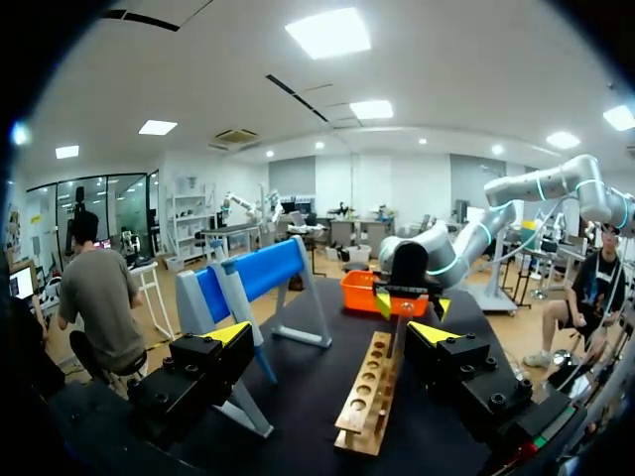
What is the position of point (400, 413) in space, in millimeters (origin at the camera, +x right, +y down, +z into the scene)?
(127, 291, 272)

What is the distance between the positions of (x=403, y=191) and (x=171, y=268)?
5512 mm

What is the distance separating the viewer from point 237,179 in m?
5.18

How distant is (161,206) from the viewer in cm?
350.4

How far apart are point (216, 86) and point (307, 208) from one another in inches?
169.10

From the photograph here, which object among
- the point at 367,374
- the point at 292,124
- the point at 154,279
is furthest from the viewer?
the point at 292,124

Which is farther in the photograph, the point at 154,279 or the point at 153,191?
the point at 153,191

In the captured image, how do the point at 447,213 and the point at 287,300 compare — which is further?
the point at 447,213

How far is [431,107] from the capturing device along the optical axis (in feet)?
7.71

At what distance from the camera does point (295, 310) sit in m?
0.67

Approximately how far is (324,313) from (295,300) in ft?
0.46

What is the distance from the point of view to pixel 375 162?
498.0 centimetres

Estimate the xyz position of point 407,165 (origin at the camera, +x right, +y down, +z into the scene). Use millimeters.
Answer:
(1986, -2101, 4756)

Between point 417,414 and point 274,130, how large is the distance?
14.235ft

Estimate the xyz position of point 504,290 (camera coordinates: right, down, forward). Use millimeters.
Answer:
(2544, 601, 2213)

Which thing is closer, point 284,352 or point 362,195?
point 284,352

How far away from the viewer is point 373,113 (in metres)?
2.77

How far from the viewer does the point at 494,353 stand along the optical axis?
36.4cm

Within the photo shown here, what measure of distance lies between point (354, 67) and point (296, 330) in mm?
2455

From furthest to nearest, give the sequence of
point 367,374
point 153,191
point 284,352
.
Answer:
point 153,191, point 284,352, point 367,374

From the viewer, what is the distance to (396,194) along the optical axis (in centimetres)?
498.5

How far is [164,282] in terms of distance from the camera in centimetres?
272.2

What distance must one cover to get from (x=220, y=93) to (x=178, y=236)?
301.9cm
